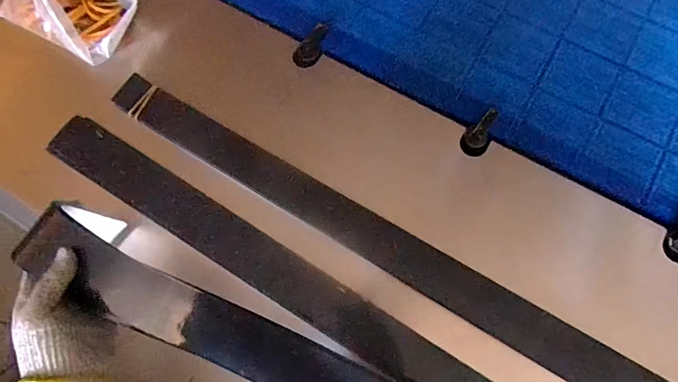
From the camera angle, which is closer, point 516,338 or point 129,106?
point 516,338

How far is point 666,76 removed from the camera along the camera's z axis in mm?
594

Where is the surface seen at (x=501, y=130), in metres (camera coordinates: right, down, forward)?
(0.234, -0.087, 0.572)

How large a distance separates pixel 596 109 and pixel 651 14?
19.4cm

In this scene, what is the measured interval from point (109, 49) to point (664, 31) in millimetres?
856

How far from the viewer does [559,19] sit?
623 millimetres

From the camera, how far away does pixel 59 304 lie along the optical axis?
33.0 cm

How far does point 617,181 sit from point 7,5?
36.67 inches

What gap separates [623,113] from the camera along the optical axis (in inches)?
22.87

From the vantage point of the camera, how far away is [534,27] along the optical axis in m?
0.627

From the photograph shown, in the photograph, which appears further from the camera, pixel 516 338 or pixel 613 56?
pixel 613 56

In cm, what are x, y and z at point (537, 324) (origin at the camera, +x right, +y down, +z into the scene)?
(25.5, 17.1, 50.8)

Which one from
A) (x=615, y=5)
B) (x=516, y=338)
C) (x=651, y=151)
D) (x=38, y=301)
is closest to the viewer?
(x=38, y=301)

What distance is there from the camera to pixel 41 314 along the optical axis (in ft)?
1.052

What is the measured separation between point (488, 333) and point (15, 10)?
32.17 inches

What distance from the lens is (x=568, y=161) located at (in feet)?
1.856

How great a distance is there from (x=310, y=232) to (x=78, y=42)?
1.413 feet

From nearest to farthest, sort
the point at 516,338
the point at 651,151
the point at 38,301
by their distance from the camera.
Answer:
the point at 38,301, the point at 516,338, the point at 651,151

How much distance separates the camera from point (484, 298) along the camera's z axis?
52.1cm

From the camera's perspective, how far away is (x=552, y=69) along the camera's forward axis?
1.967ft

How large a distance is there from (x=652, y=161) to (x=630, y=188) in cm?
5.4

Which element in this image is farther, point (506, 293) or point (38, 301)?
point (506, 293)

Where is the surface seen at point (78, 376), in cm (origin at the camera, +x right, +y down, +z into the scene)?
(-21.2, 15.1, 32.2)
